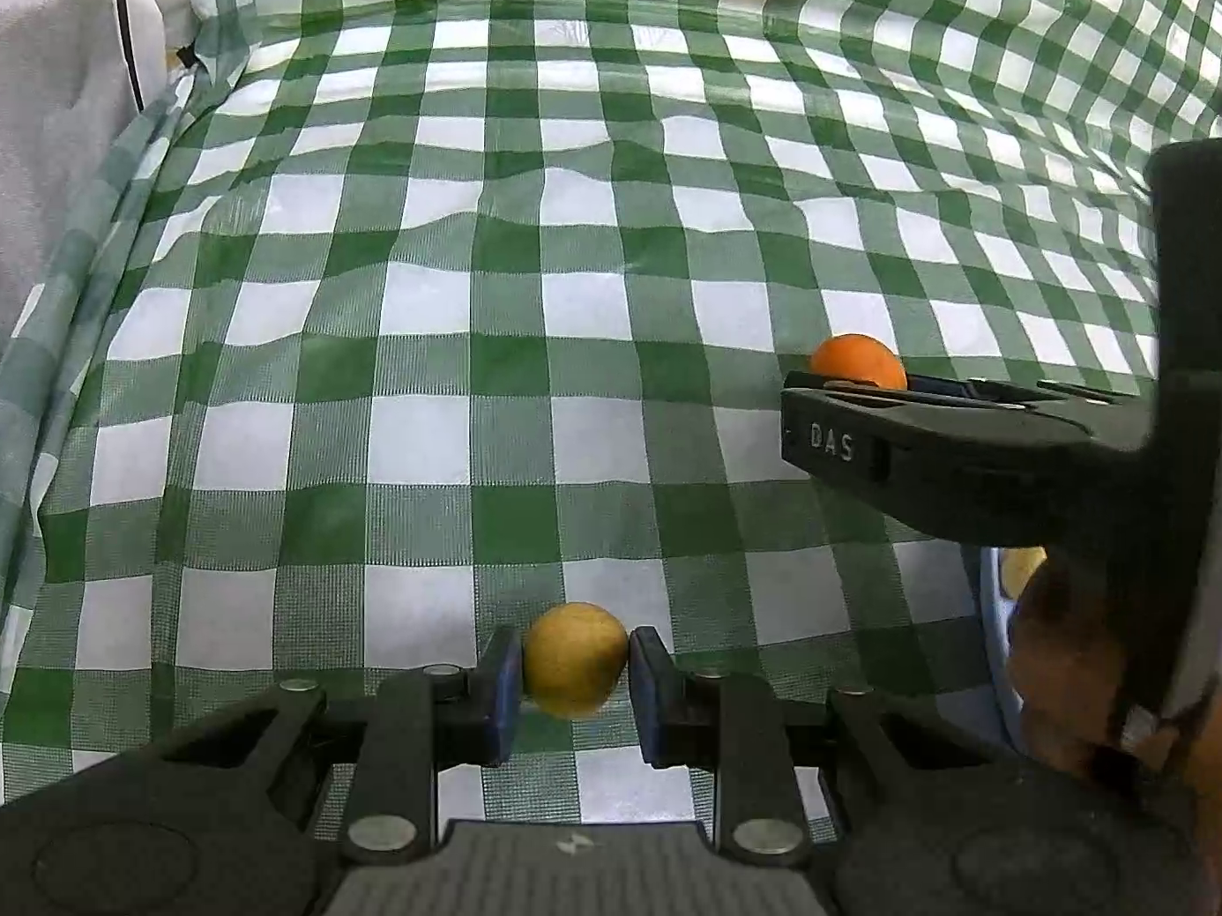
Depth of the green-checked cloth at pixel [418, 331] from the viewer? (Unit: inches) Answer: 9 in
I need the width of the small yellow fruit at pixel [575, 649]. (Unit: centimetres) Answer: 2 cm
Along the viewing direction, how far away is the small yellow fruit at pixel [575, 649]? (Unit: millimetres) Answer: 138 mm
